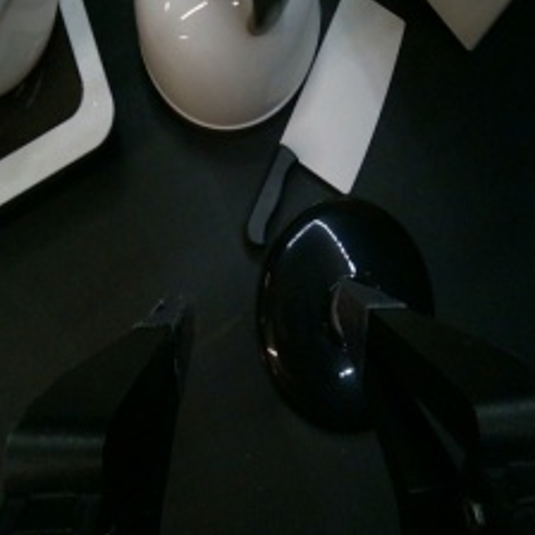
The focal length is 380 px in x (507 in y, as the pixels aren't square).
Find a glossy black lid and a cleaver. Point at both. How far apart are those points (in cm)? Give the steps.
Glossy black lid: at (302, 323), depth ≈ 22.0 cm
Cleaver: at (352, 75), depth ≈ 23.6 cm
Gap in the image plane ≈ 12.0 cm
Depth gap = 23.6 - 22.0 = 1.6 cm
Straight-line distance = sqrt(gap in the image plane^2 + depth gap^2) = sqrt(12.0^2 + 1.6^2) = 12.1 cm
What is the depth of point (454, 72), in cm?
24.2
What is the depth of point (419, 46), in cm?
24.4
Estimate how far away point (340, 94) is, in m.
0.235
